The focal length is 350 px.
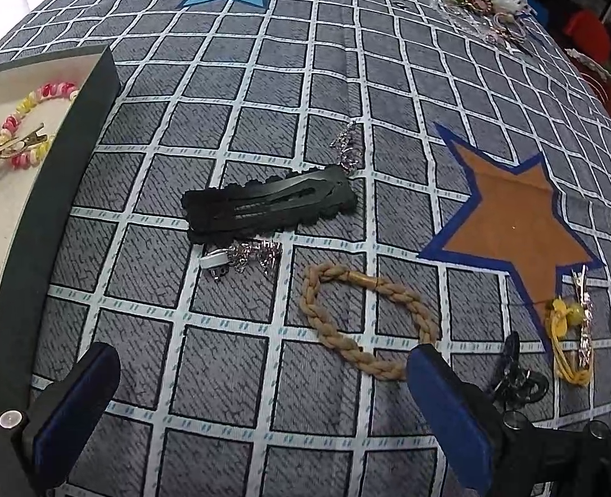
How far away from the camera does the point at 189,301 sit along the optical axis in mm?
137

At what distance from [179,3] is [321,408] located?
34.4cm

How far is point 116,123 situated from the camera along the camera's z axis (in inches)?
6.91

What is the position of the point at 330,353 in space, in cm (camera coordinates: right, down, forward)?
(1.1, 4.2, 13.6)

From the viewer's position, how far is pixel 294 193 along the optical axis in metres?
0.16

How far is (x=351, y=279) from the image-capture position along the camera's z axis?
0.15 meters

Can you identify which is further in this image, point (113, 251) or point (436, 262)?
point (436, 262)

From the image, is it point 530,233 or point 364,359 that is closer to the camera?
point 364,359

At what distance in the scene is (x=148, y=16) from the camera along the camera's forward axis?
9.29 inches

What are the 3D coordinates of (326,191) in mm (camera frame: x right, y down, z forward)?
(10, -27, 165)

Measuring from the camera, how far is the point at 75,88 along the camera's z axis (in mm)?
174

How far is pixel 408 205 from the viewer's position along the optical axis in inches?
6.94

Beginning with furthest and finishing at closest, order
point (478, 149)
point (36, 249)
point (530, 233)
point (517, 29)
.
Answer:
point (517, 29) → point (478, 149) → point (530, 233) → point (36, 249)

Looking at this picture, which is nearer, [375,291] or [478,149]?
[375,291]

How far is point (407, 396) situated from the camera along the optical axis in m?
0.13

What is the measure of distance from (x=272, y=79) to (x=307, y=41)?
2.41 inches

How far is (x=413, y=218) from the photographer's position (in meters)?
0.17

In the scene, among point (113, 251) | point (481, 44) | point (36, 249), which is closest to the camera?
point (36, 249)

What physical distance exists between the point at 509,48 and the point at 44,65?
0.46 metres

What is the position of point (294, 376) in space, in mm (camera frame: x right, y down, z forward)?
(-4, 50, 130)

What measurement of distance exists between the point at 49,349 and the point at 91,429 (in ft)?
0.21

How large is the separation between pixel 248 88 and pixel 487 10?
407 mm

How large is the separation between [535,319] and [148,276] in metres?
0.20
